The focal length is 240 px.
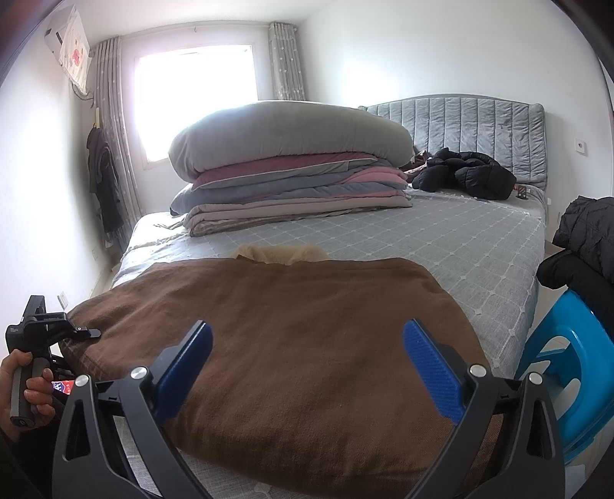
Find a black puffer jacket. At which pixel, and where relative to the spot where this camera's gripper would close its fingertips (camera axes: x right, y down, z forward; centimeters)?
(466,175), offset (82.3, -46.4, 85.9)

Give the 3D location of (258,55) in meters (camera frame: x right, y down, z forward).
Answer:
(-0.633, -2.581, 2.175)

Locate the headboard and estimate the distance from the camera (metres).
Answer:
(479,127), 1.232 metres

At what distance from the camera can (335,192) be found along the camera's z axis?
883mm

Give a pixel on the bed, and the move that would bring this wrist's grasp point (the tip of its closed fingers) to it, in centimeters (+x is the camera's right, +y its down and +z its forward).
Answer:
(441, 245), offset (33.2, -6.5, 40.1)

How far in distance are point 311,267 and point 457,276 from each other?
291mm

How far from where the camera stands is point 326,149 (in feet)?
2.748

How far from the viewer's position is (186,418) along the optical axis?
16.2 centimetres

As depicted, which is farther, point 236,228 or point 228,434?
point 236,228

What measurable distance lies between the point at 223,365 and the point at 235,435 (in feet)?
0.268

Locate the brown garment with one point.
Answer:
(268, 326)

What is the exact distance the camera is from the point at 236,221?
0.865 meters

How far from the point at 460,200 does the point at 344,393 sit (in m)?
1.051

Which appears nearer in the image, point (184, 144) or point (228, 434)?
point (228, 434)

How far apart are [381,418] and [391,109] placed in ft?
7.929

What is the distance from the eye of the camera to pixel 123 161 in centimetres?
167.1

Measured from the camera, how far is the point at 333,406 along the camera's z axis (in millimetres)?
171

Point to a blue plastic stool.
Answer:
[567,364]

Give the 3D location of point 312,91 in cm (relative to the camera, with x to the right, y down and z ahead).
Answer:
(5.8, -224.1, 265.7)

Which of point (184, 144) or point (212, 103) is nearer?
point (184, 144)

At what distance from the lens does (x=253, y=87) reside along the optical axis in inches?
91.69

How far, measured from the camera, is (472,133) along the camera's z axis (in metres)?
1.303
